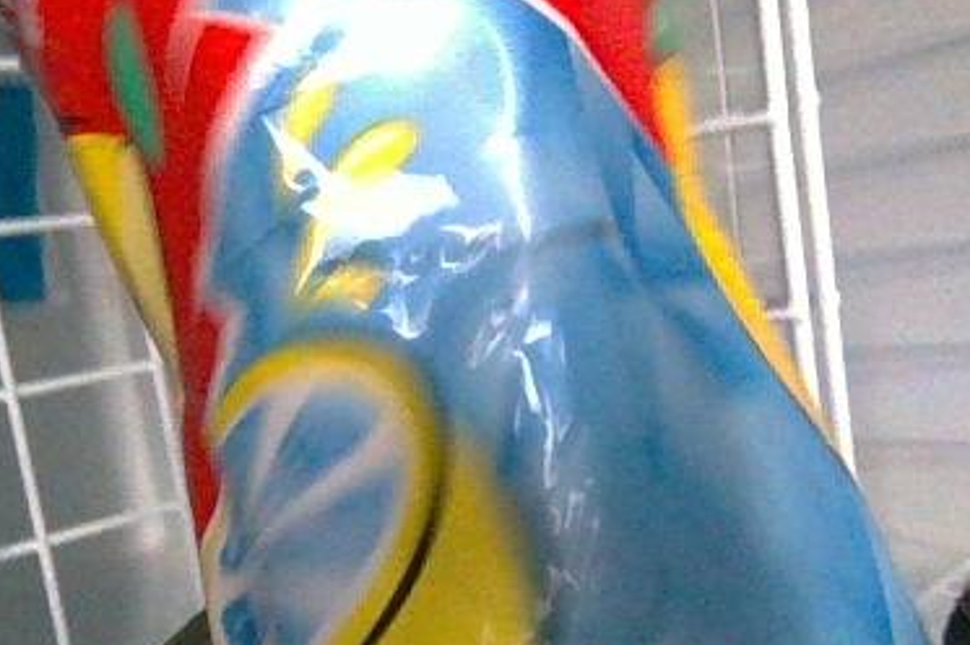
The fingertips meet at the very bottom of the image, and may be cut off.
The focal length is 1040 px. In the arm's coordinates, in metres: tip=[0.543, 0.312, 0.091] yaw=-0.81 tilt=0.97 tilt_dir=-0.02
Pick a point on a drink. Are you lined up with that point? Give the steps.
Drink: at (466, 407)
Going straight down, the gripper lands at: (599, 626)
Gap right in the picture ≈ -0.030 m
Gap up in the picture ≈ 0.019 m
Picture right, in the arm's axes = (cos(yaw), sin(yaw)) = (cos(-0.81), sin(-0.81)) = (0.689, -0.724)
Picture up, in the arm's axes = (-sin(yaw), cos(yaw)) = (0.724, 0.689)
Move = gap right * picture right + gap up * picture up = -0.030 * (0.689, -0.724) + 0.019 * (0.724, 0.689) = (-0.007, 0.035) m
New position = tip + move = (0.543, 0.312) + (-0.007, 0.035) = (0.536, 0.347) m
Distance to move = sqrt((-0.007)^2 + 0.035^2) = 0.036 m
Lined up (within 0.02 m)? 0.036 >= 0.02, so no
